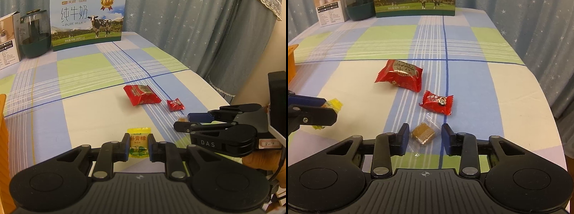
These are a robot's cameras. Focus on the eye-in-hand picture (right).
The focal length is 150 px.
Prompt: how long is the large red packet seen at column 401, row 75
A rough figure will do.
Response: ~6 centimeters

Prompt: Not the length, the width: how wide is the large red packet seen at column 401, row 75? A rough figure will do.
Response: ~4 centimeters

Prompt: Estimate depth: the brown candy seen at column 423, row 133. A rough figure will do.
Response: ~17 centimeters

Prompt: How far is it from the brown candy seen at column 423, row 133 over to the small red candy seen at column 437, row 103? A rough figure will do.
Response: ~4 centimeters

